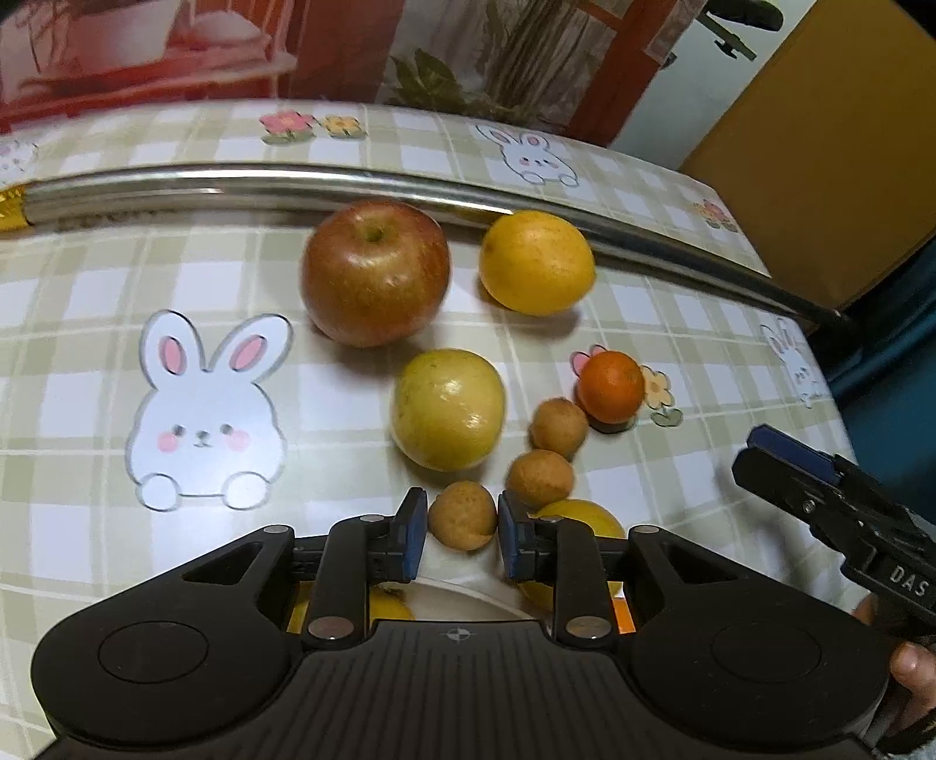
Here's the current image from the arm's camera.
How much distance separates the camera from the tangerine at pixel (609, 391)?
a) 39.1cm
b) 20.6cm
b
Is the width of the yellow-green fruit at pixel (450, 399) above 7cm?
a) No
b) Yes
a
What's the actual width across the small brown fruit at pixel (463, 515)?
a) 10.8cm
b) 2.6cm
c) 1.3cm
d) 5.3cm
b
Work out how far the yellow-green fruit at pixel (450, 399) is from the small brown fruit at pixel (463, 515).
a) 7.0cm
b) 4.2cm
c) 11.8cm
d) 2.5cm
b
